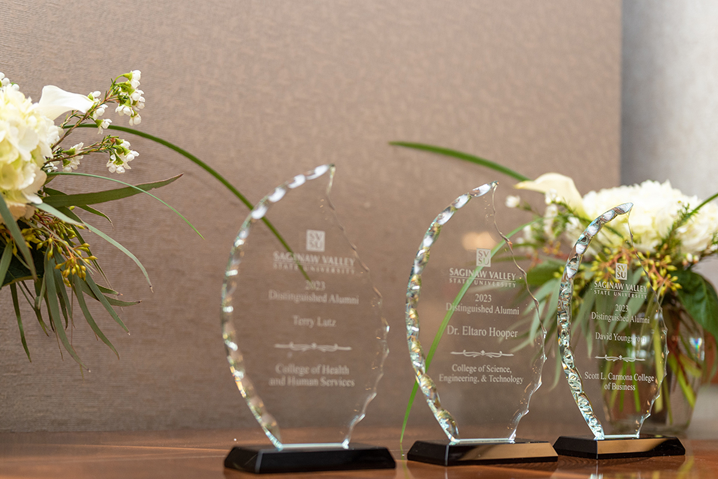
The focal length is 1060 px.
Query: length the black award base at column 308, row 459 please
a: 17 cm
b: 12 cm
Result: b
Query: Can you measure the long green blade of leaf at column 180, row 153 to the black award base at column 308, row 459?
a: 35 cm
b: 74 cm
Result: a
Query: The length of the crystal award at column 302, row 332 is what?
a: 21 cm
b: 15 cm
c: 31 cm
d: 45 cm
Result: a
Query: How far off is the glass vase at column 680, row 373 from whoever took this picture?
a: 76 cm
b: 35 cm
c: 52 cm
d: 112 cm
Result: d
